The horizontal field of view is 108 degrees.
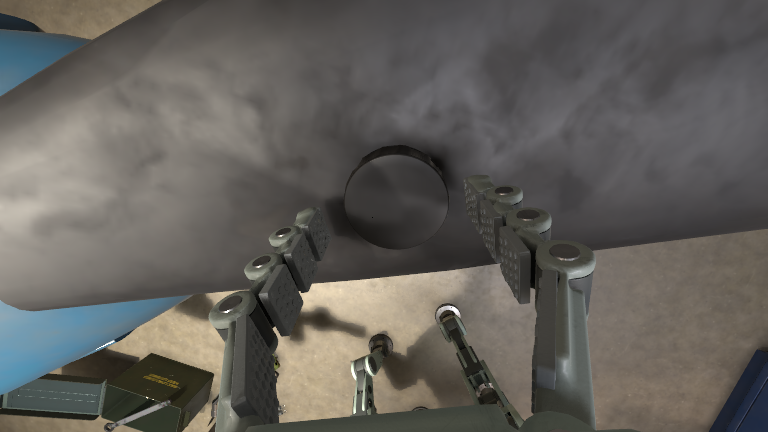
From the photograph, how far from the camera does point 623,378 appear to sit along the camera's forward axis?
1047 millimetres

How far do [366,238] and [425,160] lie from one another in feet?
0.20

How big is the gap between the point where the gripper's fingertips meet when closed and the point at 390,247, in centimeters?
3.4

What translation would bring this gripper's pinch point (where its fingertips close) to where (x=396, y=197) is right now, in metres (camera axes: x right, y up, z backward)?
(0.002, 0.013, -0.014)

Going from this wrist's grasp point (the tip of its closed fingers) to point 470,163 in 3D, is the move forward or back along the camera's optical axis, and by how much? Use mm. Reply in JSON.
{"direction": "forward", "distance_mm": 30}

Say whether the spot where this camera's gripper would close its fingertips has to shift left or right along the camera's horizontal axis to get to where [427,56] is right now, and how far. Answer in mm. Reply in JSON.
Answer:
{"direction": "right", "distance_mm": 19}

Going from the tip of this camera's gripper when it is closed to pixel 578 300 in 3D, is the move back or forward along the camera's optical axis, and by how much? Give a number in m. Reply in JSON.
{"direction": "back", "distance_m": 0.074}

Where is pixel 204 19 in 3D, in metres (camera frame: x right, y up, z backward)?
(-0.091, 0.100, -0.144)

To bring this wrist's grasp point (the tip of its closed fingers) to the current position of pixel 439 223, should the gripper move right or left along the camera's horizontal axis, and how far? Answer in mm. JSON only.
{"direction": "right", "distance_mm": 28}

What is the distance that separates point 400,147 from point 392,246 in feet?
0.20

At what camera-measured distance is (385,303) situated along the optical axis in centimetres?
106.2

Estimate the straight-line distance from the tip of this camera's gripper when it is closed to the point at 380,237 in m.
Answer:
0.03

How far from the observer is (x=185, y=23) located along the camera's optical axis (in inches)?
5.67

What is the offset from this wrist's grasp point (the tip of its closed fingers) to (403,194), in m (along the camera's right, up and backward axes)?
(0.006, 0.015, -0.013)

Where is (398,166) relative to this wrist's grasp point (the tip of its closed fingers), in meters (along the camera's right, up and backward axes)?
(0.003, 0.030, -0.006)

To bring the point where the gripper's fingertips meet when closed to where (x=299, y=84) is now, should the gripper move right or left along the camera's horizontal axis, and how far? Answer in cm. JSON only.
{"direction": "left", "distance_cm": 5.1}

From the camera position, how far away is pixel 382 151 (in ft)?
0.52

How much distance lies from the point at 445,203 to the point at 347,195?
0.06 metres

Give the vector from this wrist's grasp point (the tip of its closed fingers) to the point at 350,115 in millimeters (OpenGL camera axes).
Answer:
(-24, 61, -14)

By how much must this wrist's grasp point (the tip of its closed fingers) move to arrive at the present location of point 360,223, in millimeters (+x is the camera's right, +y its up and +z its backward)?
(-19, -2, -23)
